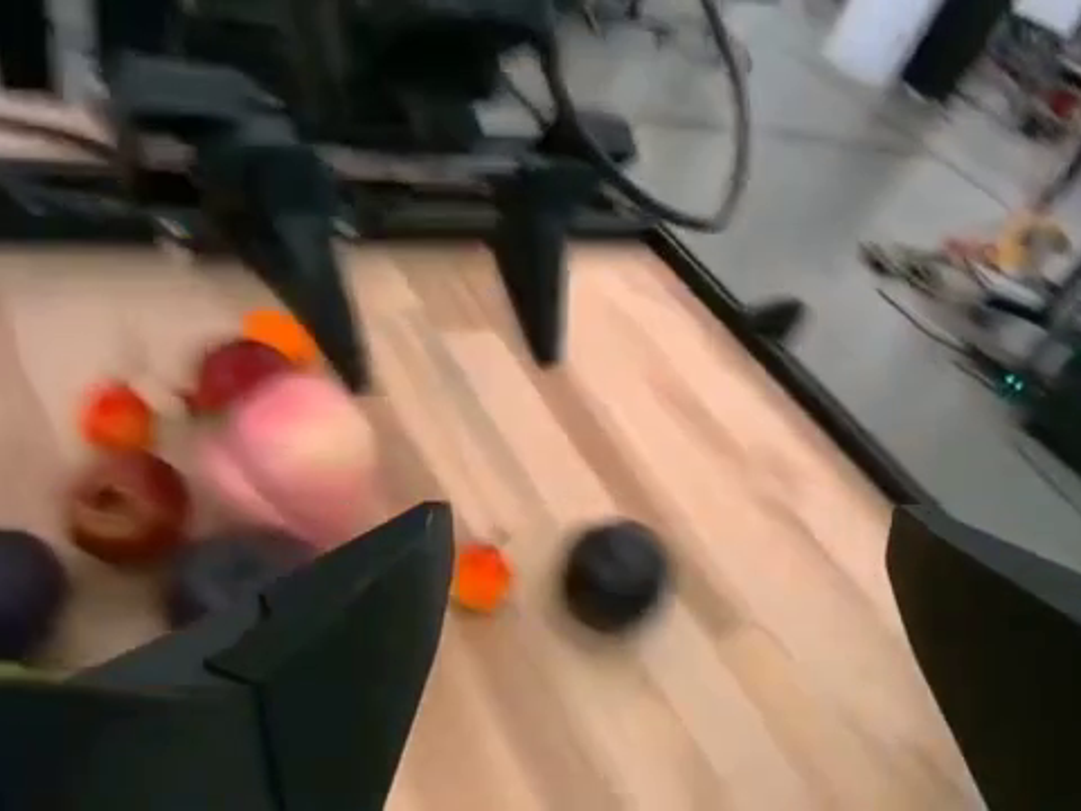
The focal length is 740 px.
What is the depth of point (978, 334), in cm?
323.9
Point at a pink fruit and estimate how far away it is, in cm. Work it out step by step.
Pixel: (284, 458)
Edges: (248, 518), (357, 408)
Size in pixels = √((357 − 248)² + (518 − 408)²) = 155 px
Actual size ≈ 6.6 cm
Distance from the camera = focal length × actual size ÷ size in pixels = 740 × 6.6 ÷ 155 = 31.5 cm
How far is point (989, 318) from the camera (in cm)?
340.3
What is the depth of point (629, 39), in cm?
471.7
